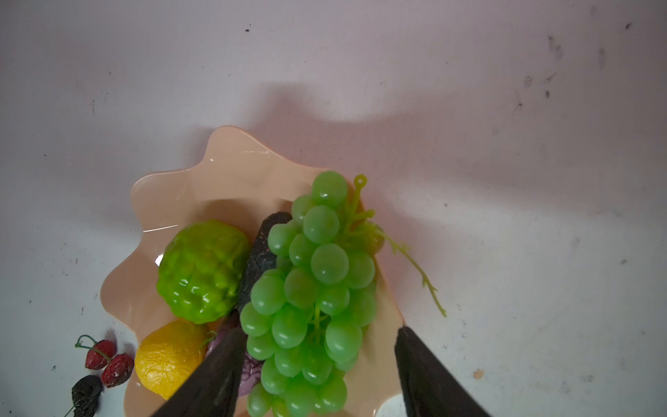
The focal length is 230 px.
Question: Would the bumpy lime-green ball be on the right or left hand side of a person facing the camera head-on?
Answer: right

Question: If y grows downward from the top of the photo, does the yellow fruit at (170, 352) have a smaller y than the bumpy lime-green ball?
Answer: no

